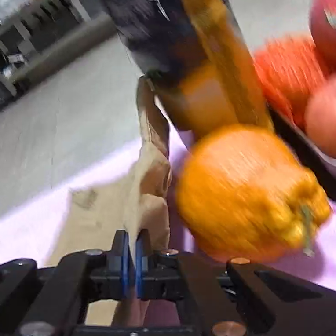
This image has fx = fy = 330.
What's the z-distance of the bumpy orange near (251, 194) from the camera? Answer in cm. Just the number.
19

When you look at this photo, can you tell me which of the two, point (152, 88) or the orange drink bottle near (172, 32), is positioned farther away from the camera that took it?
point (152, 88)

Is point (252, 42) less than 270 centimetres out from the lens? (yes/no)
yes

